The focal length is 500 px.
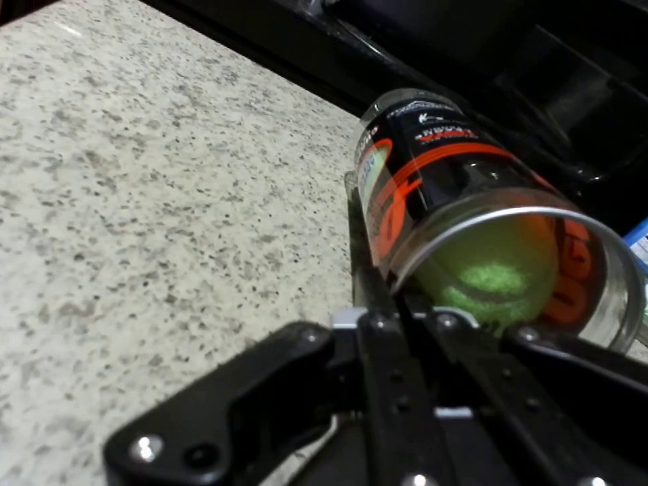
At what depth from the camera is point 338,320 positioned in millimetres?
138

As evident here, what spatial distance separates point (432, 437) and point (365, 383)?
0.064 ft

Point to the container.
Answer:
(451, 156)

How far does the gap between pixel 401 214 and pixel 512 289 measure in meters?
0.051

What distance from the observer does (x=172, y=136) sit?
267 mm

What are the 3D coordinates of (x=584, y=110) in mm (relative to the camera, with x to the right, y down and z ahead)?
(300, -154, 596)

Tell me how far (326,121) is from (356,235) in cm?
15.6

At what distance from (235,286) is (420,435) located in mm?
136

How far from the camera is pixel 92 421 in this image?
0.436ft

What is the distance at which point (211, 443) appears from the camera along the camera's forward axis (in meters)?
0.086

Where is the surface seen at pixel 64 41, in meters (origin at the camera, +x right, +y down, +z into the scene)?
(-0.152, -0.118, 0.281)

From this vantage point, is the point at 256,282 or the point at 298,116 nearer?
the point at 256,282

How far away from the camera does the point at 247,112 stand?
1.126 feet

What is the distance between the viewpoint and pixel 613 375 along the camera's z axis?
107mm

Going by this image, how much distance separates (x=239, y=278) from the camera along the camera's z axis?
0.210 m

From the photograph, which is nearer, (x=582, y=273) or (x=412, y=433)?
(x=412, y=433)

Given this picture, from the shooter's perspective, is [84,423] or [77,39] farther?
[77,39]

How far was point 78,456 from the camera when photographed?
0.124 m
